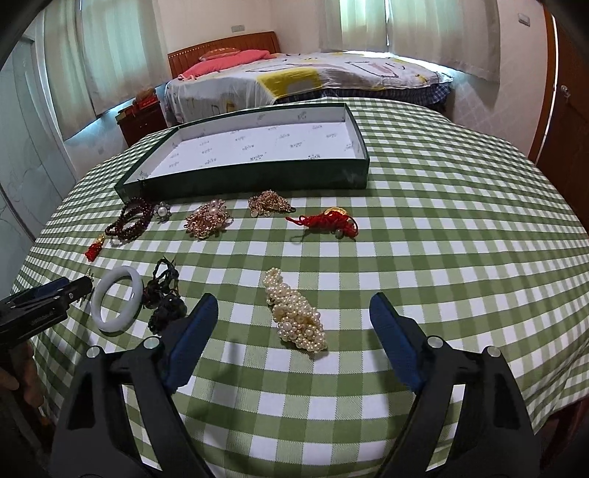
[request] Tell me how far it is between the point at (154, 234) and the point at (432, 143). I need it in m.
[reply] 0.408
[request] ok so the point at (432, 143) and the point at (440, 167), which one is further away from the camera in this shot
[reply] point at (432, 143)
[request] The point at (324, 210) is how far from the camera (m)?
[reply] 0.197
